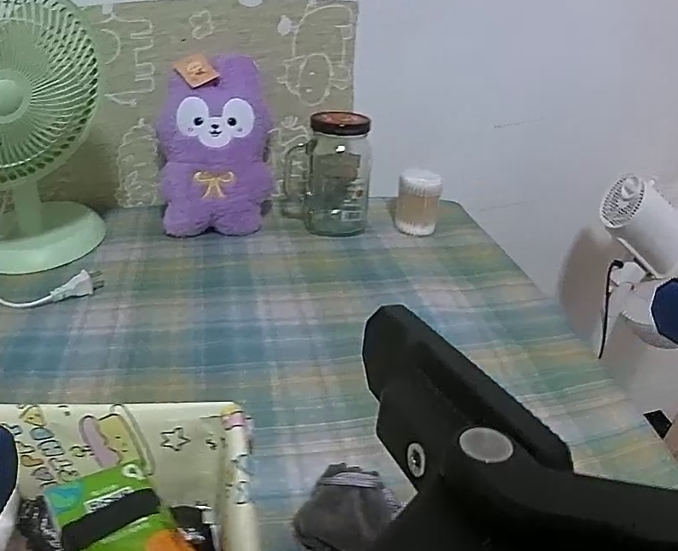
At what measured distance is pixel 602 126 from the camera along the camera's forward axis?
31.29 inches

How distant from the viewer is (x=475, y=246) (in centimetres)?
65.4

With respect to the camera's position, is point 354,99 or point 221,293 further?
point 354,99

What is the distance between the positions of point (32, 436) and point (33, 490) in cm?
4.1

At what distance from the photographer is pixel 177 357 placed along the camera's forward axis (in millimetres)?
419

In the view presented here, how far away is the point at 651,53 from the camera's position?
75.2 centimetres

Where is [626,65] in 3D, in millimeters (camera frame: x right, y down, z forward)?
(510, -347, 752)

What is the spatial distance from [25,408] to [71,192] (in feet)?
1.688

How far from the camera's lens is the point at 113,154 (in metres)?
0.642

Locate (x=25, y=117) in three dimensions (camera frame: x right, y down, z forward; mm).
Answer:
(-286, -151, 409)

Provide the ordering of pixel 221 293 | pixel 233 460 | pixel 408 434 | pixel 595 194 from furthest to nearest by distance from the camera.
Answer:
pixel 595 194 > pixel 221 293 > pixel 233 460 > pixel 408 434

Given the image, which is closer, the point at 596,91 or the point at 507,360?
the point at 507,360

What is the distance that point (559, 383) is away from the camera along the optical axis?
0.432 meters

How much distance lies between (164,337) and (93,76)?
0.270 meters

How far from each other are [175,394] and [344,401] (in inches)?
5.11

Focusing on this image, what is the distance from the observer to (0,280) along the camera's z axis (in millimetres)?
489

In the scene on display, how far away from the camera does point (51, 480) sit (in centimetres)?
23.7

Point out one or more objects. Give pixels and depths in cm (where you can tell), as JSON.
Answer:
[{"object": "grey pouch", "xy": [345, 509], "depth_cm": 27.3}, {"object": "storage basket", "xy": [252, 501]}]
